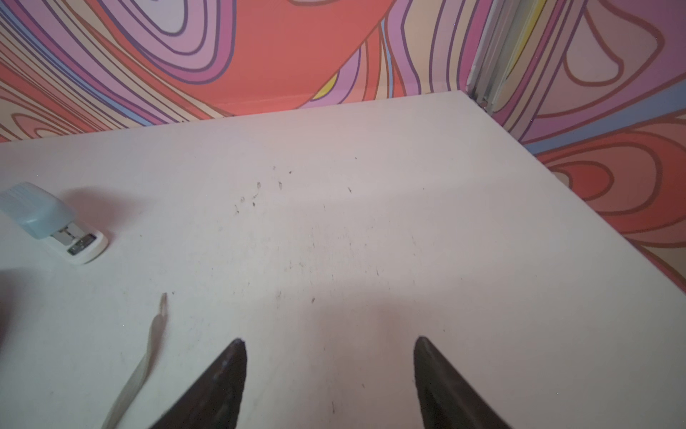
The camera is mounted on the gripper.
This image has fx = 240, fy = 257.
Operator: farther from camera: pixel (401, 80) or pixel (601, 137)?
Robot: pixel (401, 80)
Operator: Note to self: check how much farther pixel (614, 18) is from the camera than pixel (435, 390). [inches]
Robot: 5.7 inches
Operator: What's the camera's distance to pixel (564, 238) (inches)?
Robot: 7.7 inches
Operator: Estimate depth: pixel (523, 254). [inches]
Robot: 7.4 inches
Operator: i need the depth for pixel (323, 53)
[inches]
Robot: 14.5 inches
